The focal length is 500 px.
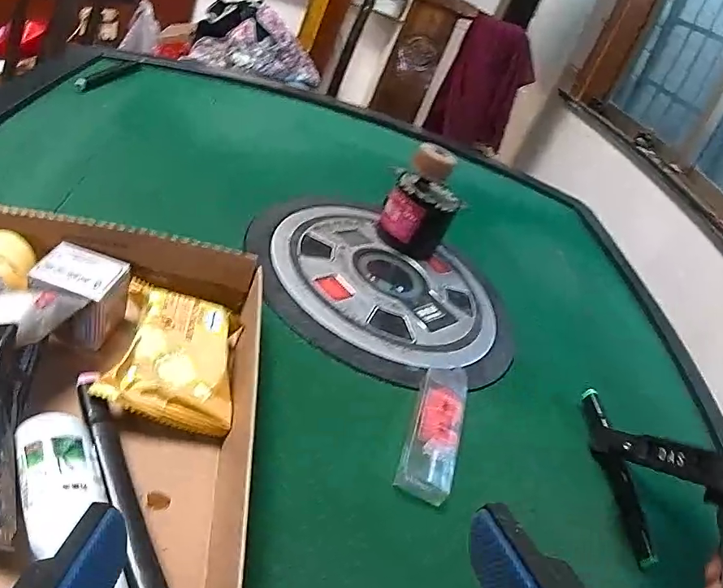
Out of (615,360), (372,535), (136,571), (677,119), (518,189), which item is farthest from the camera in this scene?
(677,119)

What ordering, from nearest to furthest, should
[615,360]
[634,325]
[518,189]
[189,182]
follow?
[189,182]
[615,360]
[634,325]
[518,189]

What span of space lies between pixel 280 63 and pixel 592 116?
49.01 inches

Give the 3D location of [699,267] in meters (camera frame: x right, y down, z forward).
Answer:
(0.997, -0.120, 1.230)

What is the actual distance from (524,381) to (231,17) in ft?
6.05

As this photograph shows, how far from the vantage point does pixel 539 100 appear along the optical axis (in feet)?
6.39

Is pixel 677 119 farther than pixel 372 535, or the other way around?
pixel 677 119

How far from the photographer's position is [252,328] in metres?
0.25

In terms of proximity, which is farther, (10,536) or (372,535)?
(372,535)

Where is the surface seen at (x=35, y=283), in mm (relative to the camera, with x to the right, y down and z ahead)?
(-159, -11, 210)

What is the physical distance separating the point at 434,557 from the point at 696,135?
1.79 metres

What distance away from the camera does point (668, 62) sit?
5.497 feet

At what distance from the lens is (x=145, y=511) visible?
18.0cm

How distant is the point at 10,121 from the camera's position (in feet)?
1.29

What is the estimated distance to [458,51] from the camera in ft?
4.12

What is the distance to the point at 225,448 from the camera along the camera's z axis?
21.2 centimetres

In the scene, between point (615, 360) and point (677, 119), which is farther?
point (677, 119)

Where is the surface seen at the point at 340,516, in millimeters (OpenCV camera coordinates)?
(-8, 105, 222)

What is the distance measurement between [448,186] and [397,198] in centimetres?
23.0

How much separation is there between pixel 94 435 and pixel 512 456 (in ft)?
0.80

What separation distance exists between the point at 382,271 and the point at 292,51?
1700 mm

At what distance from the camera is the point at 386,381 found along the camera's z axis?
1.002ft

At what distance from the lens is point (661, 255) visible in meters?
1.39
